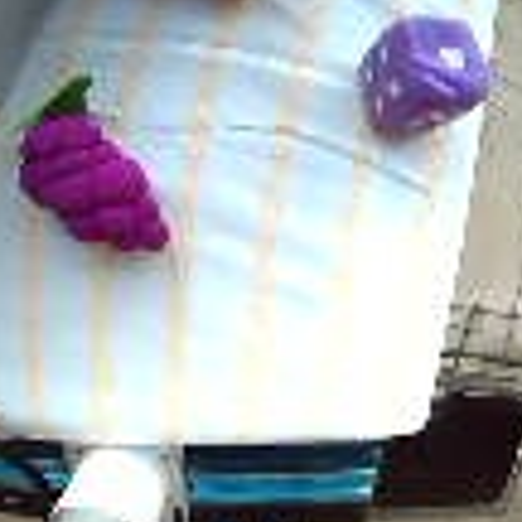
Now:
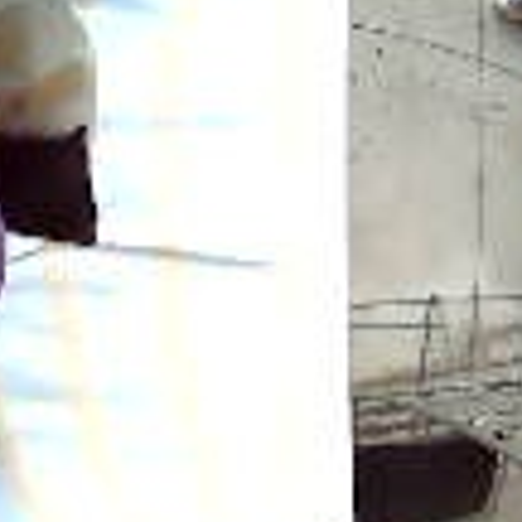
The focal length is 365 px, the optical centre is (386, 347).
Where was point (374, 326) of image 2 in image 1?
hidden
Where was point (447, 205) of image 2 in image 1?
[501, 226]
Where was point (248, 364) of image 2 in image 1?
[392, 253]
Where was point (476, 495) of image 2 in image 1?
[493, 484]
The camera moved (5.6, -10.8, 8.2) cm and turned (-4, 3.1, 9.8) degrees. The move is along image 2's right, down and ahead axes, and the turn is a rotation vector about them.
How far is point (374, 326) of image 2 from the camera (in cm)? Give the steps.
Same point in image 1: hidden, so can't triangulate
Depth: about 107.7 cm
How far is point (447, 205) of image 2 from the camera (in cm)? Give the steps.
Same point in image 1: (501, 226)
Lens distortion: too large to triangulate
Depth: about 106.9 cm
